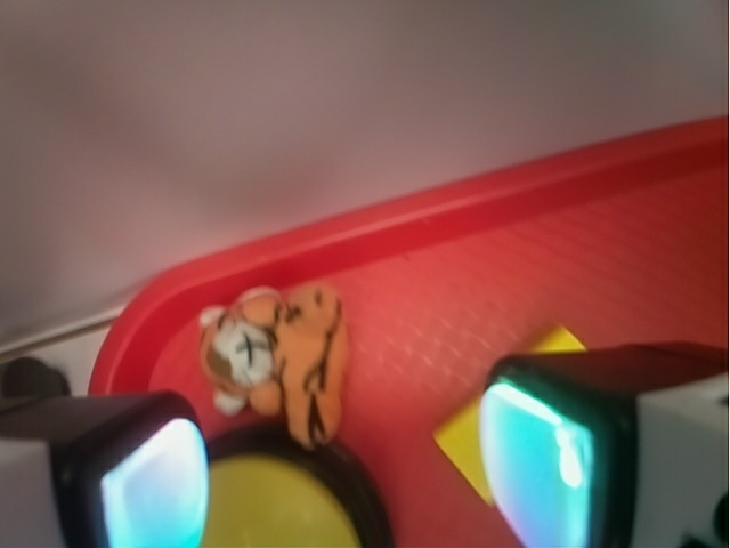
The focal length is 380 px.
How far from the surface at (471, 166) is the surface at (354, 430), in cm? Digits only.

11.8

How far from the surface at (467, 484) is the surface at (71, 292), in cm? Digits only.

19.5

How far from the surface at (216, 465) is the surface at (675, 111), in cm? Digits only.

23.4

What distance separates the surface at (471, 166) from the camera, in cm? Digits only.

15.7

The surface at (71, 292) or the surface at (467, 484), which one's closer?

surface at (467, 484)

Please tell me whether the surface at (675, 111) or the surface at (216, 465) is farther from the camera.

surface at (675, 111)

